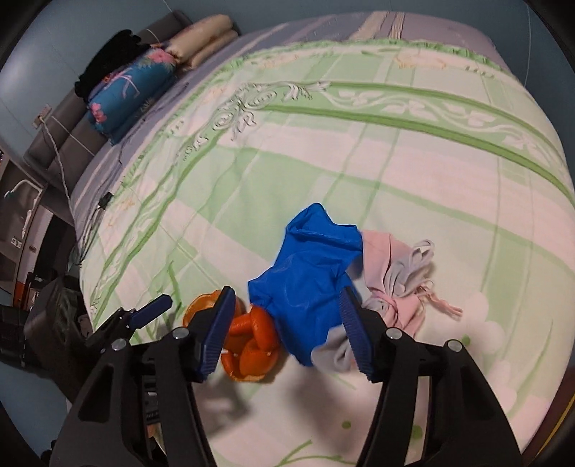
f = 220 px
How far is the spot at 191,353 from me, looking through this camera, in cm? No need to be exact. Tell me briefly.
Around 7 cm.
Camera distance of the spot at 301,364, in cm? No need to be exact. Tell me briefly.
It's about 16 cm away.
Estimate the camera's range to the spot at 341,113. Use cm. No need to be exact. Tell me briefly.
27 cm from the camera.
